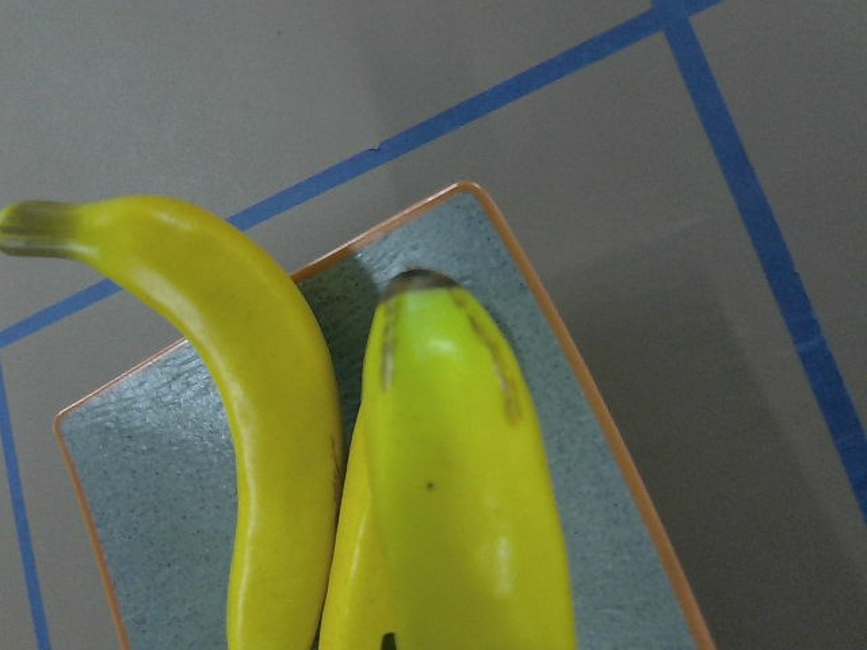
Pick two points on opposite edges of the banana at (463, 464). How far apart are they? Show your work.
Actual span: about 4.2 cm
Edges: (370, 481), (544, 450)
Span in the image = sqrt((544 - 370)^2 + (481 - 450)^2) = 177 px
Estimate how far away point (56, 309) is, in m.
0.361
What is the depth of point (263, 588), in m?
0.212
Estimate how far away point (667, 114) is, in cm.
24.6
